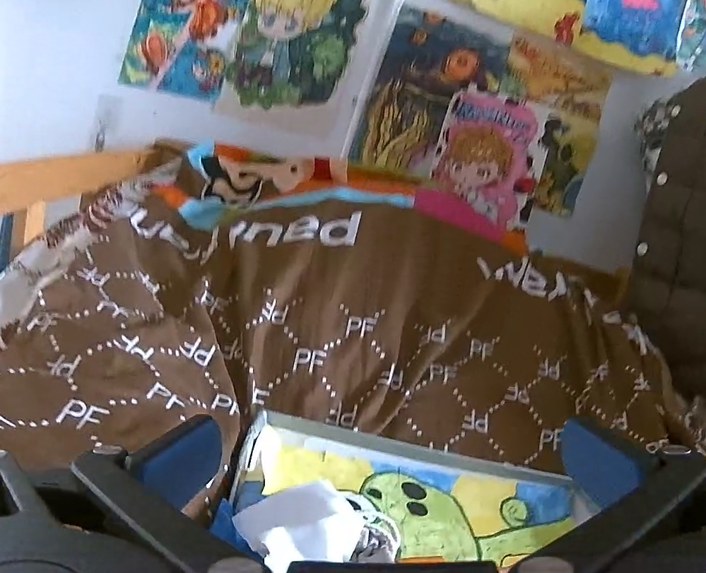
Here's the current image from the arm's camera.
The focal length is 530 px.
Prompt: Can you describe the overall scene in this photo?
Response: A gripper is held over a shallow box with a colourful painted inside, in front of a bed covered with a patterned brown blanket. Several bright drawings or posters hang on the pale wall behind the bed, and a dark padded item with light buttons is at the right.

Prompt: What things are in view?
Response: Blanket, wooden bed frame, wall pictures, painted box, white item, dark padded item, gripper

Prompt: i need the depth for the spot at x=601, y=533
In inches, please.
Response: 2.6

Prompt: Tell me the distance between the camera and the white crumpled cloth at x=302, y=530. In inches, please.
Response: 12.5

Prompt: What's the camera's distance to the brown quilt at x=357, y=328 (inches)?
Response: 24.0

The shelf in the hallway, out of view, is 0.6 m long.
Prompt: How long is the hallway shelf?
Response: 0.6 m

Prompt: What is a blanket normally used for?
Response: It is used to keep someone warm in bed.

